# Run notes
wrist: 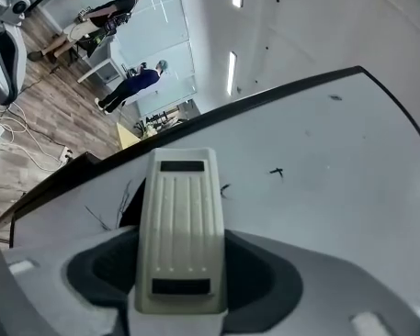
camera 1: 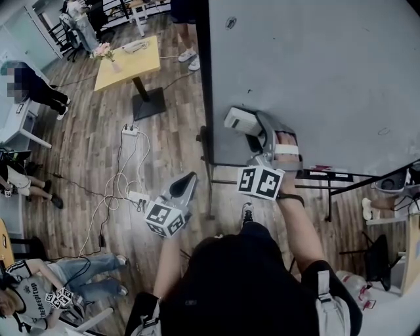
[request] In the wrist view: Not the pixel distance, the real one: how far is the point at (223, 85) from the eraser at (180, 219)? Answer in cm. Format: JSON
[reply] {"value_cm": 555.2}
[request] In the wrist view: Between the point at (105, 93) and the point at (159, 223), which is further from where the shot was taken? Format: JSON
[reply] {"value": "point at (105, 93)"}
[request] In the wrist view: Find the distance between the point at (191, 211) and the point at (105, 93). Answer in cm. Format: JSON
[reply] {"value_cm": 400.2}
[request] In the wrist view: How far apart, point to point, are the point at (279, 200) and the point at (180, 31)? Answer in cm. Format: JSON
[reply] {"value_cm": 446.3}
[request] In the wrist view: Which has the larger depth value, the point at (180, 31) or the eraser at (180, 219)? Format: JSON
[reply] {"value": "point at (180, 31)"}
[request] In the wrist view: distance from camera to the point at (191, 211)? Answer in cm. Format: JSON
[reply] {"value_cm": 8.9}
